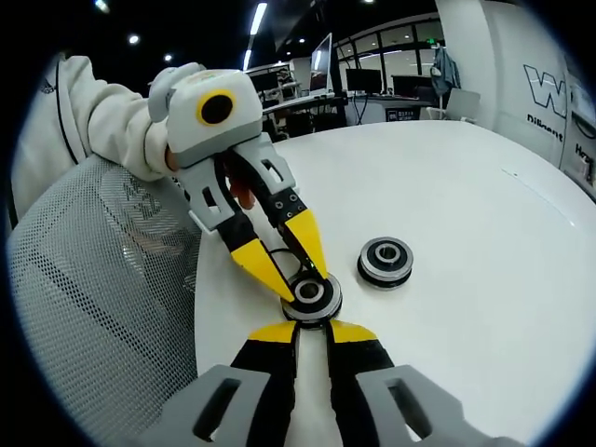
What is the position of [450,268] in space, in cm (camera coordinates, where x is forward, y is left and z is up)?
(13.3, -12.3, -3.4)

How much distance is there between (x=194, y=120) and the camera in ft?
0.290

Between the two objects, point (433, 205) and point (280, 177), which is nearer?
point (280, 177)

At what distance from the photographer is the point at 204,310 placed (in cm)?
14.7

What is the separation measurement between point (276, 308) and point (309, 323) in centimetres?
3.6

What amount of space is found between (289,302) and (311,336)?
2.9cm

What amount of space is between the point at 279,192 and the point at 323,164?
22.7 cm

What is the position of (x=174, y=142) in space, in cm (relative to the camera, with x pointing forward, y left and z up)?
(9.4, 8.2, 5.3)

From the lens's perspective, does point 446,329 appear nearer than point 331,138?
Yes

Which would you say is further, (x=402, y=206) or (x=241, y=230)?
(x=402, y=206)

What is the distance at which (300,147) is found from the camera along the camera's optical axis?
454 mm

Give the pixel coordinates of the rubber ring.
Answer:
(326, 310)

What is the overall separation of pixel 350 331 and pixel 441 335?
73mm

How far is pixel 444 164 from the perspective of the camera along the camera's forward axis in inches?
11.26

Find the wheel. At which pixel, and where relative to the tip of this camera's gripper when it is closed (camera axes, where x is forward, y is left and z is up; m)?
[312,296], offset (0.000, 0.000, 0.017)

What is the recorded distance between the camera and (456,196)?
207mm

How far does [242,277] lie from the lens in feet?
0.565

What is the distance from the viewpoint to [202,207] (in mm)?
125

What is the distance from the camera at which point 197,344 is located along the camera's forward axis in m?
0.121
